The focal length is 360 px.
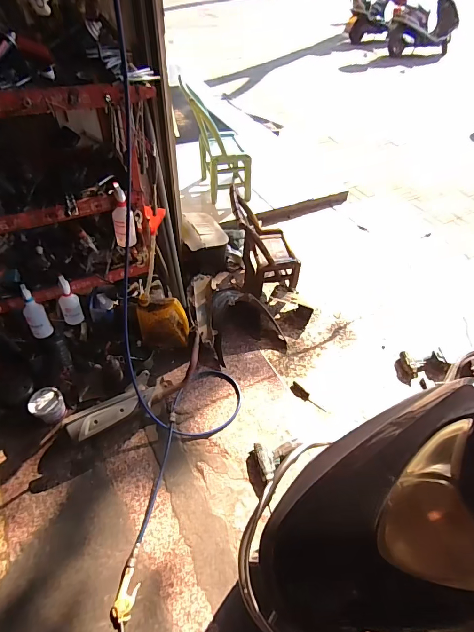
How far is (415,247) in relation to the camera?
230.0cm

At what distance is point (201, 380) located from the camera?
156.2cm

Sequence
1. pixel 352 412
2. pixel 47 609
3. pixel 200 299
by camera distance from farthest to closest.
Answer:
pixel 200 299, pixel 352 412, pixel 47 609

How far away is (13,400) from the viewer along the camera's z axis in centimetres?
140.9

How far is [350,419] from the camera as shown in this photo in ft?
4.786

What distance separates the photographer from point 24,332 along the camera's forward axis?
1355 mm

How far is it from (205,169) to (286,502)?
2.134 metres

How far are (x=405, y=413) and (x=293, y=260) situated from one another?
1173 millimetres

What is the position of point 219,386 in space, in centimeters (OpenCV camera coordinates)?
(-7.4, 30.9, 155.1)

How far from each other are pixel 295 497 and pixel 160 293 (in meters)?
1.159

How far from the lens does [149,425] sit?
141.0 cm

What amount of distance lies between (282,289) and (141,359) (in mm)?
780

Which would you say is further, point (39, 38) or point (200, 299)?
point (200, 299)

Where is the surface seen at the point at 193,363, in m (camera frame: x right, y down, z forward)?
(-0.182, 0.198, 1.488)

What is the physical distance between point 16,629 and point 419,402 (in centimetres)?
127.0

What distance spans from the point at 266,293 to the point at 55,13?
1326 millimetres

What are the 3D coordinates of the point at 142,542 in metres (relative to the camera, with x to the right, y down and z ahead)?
(-0.306, 0.735, 1.152)

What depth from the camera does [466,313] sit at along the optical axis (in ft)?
6.012

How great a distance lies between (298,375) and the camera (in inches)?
62.99

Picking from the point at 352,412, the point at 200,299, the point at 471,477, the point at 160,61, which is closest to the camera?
the point at 471,477

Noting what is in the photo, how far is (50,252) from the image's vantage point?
4.467ft

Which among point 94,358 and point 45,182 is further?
point 94,358

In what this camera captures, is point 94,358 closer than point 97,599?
No
